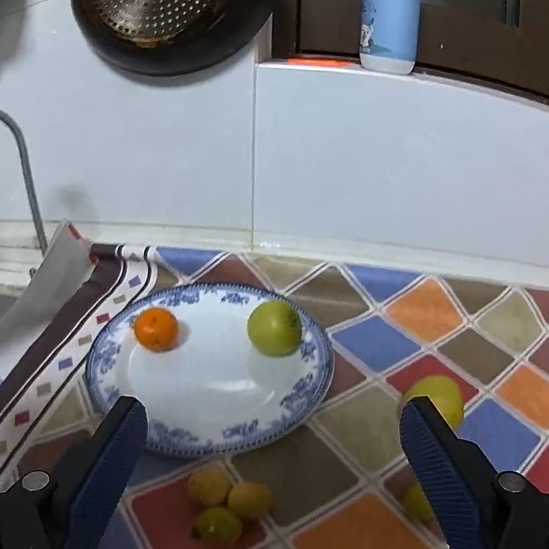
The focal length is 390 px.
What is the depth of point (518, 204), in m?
0.375
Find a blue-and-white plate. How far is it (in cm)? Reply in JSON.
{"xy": [217, 373], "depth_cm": 33.5}
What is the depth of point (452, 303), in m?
0.405
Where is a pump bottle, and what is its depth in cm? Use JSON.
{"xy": [389, 5], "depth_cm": 29.4}
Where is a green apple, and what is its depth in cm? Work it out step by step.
Position in the image: (273, 327)
Edges: (272, 300), (276, 357)
Apparent size = √((276 − 272)² + (357 − 300)²) = 57 px
Physical size ≈ 5.0 cm
Distance = focal length × physical size ÷ apparent size = 390 × 5.0 ÷ 57 = 34.2 cm
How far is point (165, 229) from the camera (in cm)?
45.8
